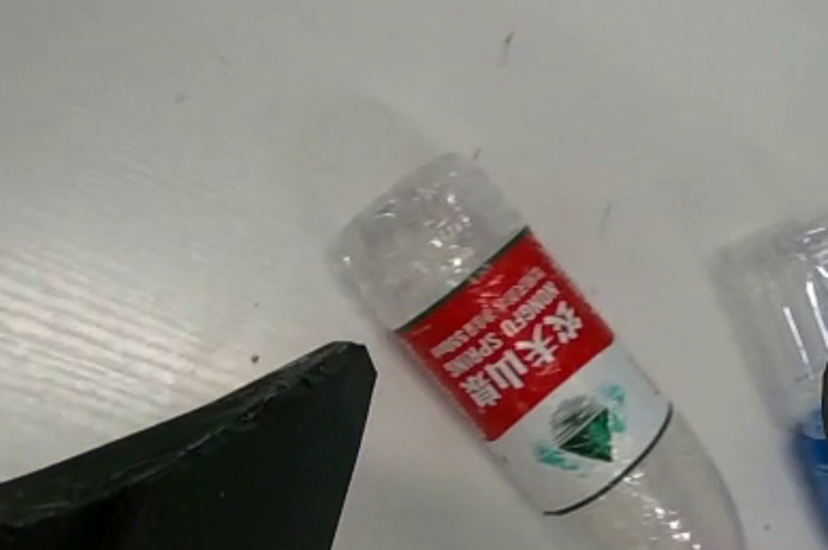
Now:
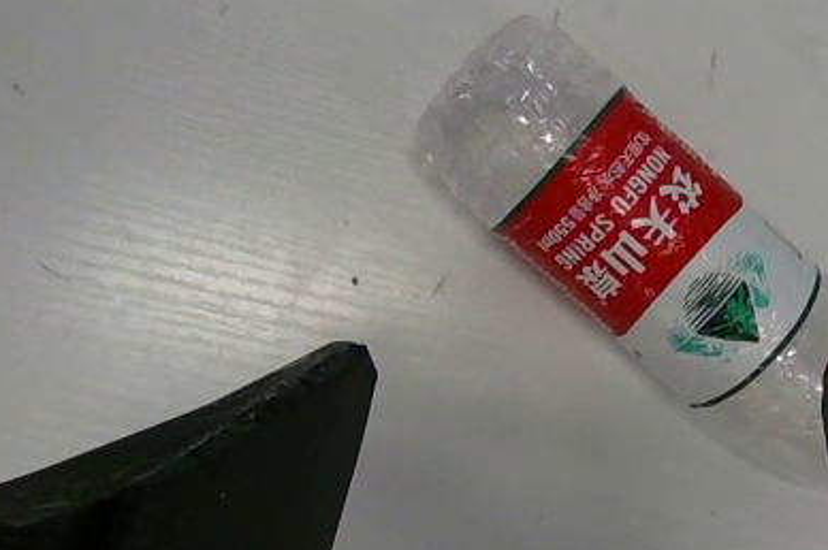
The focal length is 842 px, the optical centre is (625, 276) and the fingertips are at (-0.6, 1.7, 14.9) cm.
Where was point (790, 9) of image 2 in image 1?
[678, 179]
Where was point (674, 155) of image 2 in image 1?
[562, 291]
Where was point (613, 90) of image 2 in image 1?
[518, 228]
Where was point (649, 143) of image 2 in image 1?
[542, 278]
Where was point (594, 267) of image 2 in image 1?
[478, 378]
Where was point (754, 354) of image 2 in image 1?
[606, 473]
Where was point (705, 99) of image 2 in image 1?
[596, 243]
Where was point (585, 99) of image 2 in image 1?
[494, 233]
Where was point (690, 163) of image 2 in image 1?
[574, 299]
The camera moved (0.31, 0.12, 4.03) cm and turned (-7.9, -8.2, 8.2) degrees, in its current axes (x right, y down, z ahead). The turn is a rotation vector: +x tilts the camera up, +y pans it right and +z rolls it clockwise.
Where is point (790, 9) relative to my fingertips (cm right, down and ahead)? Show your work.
Same point in image 1: (678, 179)
Lens distortion: small
With the camera's turn undone = (678, 179) rotated by (7.9, 8.2, -8.2) degrees = (780, 40)
Parallax in y = 40 - 9 = 31 px
Pixels from centre = 40 - 276 = -236 px
Depth = (focal length * move down - pixels from centre * move ahead) / parallax = (842 * 0.12 - (-236) * 4.03) / 31 = (101.04 - (-951.08)) / 31 = 1052.12 / 31 = 33.9 cm
Right of the camera = (x - centre x) * depth / focal length = (790 - 625) * 33.9 / 842 = 6.6 cm
Down from the camera = (y - centre y) * depth / focal length = (9 - 276) * 33.9 / 842 = -10.7 cm
From the fingertips = (right, down, depth) - fingertips = (6.6, -10.7, 33.9) - (-0.6, 1.7, 14.9) = (7.2, -12.4, 19.0) cm
Is that point where the fingertips would close? no
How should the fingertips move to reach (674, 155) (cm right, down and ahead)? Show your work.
Same point in image 1: (562, 291)
Lens distortion: small
With the camera's turn undone = (562, 291) rotated by (7.9, 8.2, -8.2) degrees = (677, 175)
Parallax in y = 175 - 155 = 20 px
Pixels from centre = 175 - 276 = -101 px
Depth = (focal length * move down - pixels from centre * move ahead) / parallax = (842 * 0.12 - (-101) * 4.03) / 20 = (101.04 - (-407.03)) / 20 = 508.07 / 20 = 25.4 cm
Right of the camera = (x - centre x) * depth / focal length = (674 - 625) * 25.4 / 842 = 1.5 cm
Down from the camera = (y - centre y) * depth / focal length = (155 - 276) * 25.4 / 842 = -3.7 cm
From the fingertips = (right, down, depth) - fingertips = (1.5, -3.7, 25.4) - (-0.6, 1.7, 14.9) = (2.1, -5.4, 10.5) cm
Is that point where the fingertips would close? no
